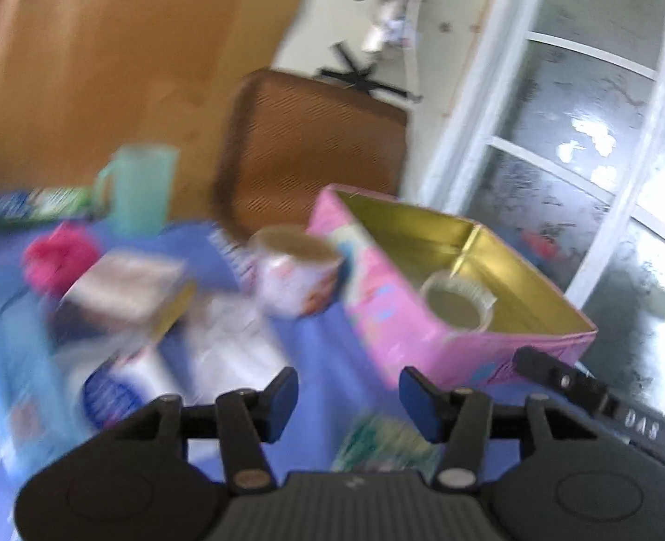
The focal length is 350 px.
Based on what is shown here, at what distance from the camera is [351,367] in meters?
0.267

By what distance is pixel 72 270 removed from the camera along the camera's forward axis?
207 millimetres

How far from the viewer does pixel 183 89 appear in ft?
1.327

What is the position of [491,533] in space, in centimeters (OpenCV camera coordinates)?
(2.4, 4.1, 3.8)

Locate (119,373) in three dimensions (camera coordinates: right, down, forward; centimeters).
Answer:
(-13.6, 6.2, 18.2)

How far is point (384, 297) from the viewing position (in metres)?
0.292

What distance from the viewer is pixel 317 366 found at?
0.851 feet

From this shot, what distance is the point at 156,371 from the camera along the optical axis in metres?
0.196

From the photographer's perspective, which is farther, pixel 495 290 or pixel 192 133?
pixel 495 290

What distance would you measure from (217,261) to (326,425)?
22.3 centimetres

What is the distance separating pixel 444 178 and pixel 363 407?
2.057 feet

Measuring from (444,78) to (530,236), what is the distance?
0.377m

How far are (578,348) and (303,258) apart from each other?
0.340 metres

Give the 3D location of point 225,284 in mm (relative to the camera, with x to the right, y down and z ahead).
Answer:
(-104, 13, 326)

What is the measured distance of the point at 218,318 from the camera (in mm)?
253

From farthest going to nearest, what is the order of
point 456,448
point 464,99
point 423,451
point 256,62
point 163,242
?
point 464,99 > point 256,62 > point 163,242 > point 423,451 > point 456,448

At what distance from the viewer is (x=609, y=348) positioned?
442 mm

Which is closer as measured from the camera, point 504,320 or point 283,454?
point 283,454

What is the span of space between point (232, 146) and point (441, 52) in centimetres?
46.6

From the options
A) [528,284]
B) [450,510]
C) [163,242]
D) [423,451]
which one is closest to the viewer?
[450,510]

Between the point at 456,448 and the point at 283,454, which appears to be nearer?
the point at 456,448

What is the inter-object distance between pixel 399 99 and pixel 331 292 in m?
0.466

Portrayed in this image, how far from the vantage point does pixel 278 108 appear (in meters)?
0.471
